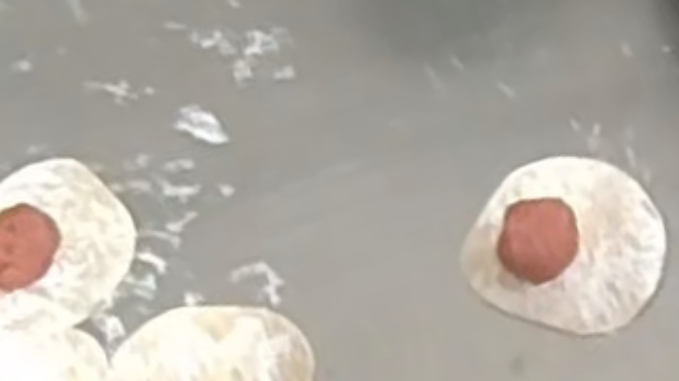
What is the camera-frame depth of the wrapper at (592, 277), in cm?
58.3
